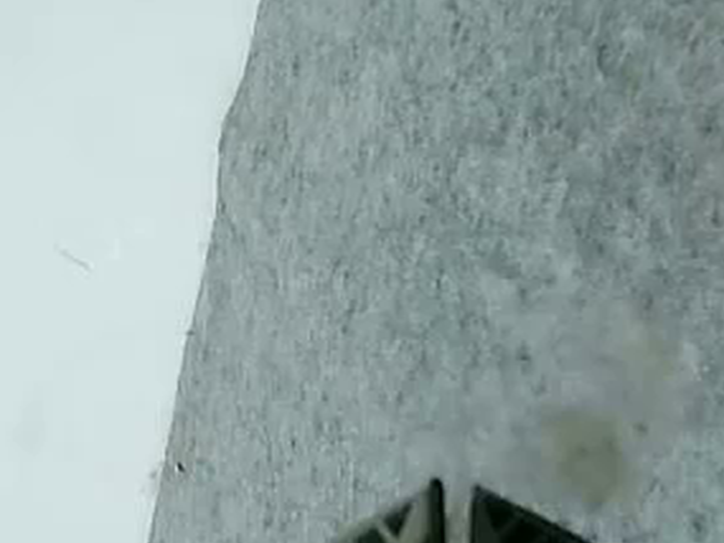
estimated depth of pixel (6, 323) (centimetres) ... 47
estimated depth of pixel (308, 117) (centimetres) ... 34
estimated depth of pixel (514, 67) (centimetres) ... 25
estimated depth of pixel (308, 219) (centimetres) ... 33
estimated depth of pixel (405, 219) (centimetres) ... 28
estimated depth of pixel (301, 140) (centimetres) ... 34
